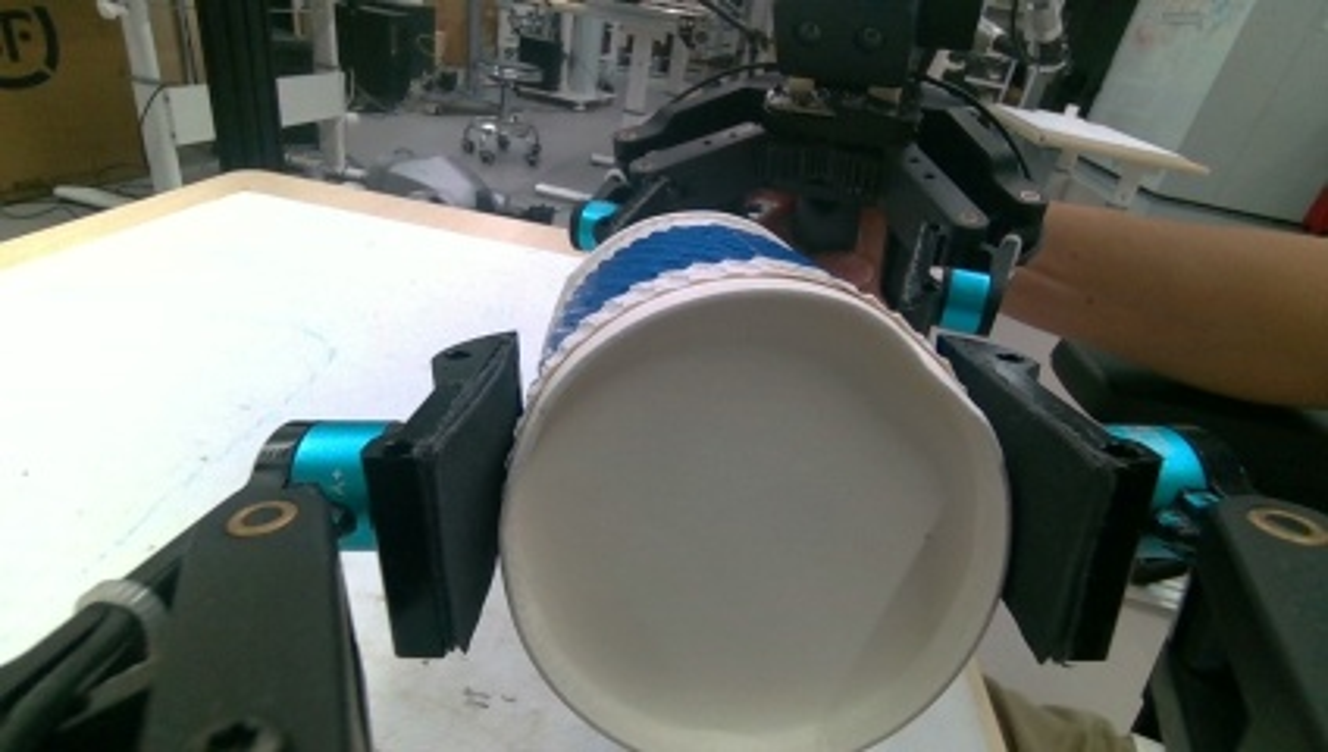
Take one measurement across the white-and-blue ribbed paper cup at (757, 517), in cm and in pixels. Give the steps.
Actual span ≈ 6.0 cm
Edges: (502, 517), (1006, 517)
Apparent span = 1006 − 502 = 504 px
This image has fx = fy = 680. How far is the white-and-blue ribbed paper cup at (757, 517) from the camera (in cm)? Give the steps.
Depth = focal length × actual span / apparent span = 680 × 6.0 / 504 = 8.1 cm
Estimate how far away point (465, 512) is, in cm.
8.1
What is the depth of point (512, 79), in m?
3.093
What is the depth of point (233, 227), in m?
0.478
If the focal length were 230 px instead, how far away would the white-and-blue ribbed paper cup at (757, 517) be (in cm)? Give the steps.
Depth = focal length × actual span / apparent span = 230 × 6.0 / 504 = 2.7 cm
